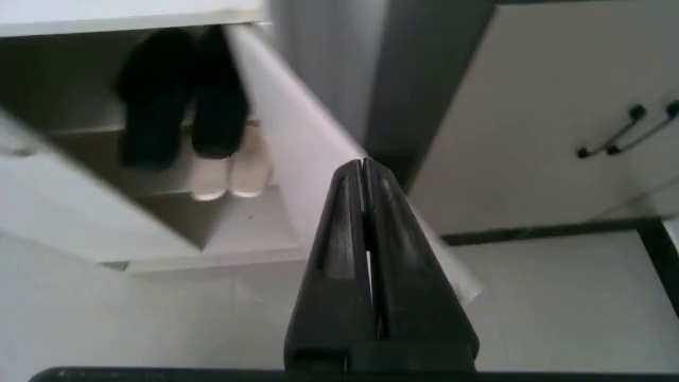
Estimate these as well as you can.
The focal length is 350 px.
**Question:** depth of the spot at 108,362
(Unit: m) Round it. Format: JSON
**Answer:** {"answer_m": 0.85}

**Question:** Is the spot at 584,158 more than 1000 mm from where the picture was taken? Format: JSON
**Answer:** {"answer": false}

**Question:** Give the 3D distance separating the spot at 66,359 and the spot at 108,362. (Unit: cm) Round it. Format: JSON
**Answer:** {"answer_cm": 12}

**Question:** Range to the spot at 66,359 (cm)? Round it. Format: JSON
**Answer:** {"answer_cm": 86}

